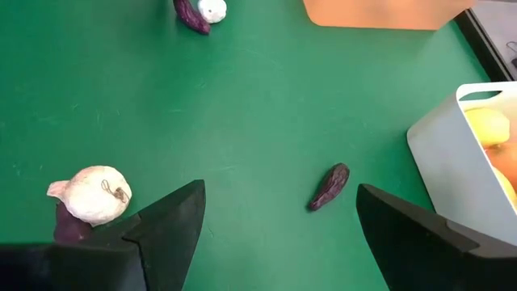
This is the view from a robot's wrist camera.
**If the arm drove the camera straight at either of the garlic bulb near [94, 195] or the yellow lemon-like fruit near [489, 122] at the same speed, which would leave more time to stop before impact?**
The yellow lemon-like fruit.

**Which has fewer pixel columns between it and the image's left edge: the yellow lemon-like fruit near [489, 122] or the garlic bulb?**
The garlic bulb.

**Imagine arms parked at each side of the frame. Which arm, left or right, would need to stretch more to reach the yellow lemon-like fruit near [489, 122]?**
Left.

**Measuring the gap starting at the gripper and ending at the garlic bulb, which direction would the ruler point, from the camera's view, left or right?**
Left.

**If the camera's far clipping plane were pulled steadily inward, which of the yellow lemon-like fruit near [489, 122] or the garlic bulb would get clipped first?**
The yellow lemon-like fruit.

